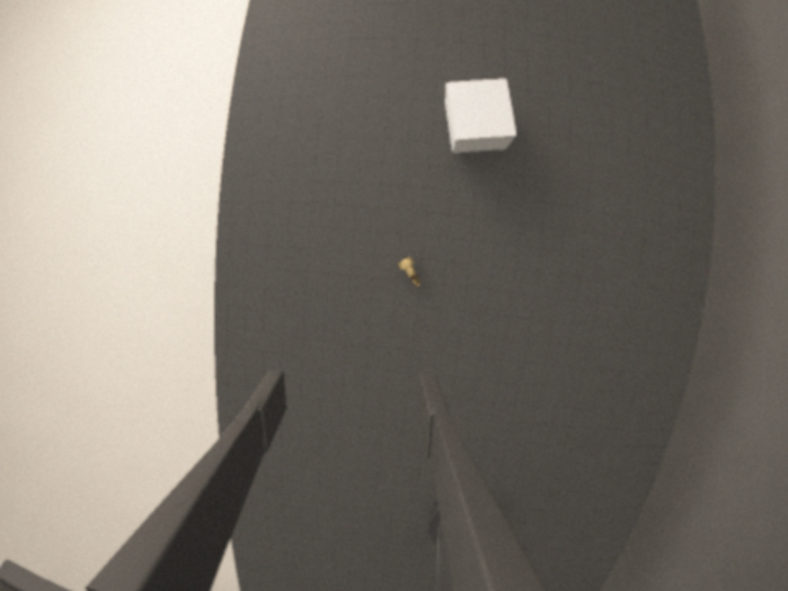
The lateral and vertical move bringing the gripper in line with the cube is 99 mm to the right and 161 mm up.
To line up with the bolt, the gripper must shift right.
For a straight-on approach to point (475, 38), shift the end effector 113 mm to the right and 264 mm up.
